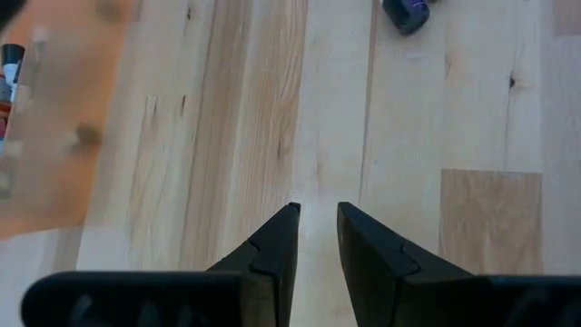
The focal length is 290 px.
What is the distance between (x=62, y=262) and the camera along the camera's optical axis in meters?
0.240

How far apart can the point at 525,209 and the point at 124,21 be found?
326 mm

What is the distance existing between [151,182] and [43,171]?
0.232 feet

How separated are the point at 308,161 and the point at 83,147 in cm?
18.3

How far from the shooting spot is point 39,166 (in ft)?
0.663

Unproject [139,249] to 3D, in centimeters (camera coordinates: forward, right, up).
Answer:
(21.8, -11.4, -6.2)

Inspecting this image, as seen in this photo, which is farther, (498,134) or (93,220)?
(93,220)

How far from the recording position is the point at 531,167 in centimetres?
14.9

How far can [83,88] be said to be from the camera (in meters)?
0.227

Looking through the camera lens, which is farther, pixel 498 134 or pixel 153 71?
pixel 153 71

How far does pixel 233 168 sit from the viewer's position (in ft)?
0.667

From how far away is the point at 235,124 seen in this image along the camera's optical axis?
0.208m

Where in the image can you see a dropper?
(406, 11)

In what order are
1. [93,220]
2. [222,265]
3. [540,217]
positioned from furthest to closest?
[93,220], [540,217], [222,265]

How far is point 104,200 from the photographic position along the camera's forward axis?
23.6 centimetres

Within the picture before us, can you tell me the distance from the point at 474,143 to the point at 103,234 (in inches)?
10.55

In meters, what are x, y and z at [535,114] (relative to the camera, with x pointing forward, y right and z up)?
(0.152, 0.127, 0.027)

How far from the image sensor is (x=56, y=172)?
0.702 feet
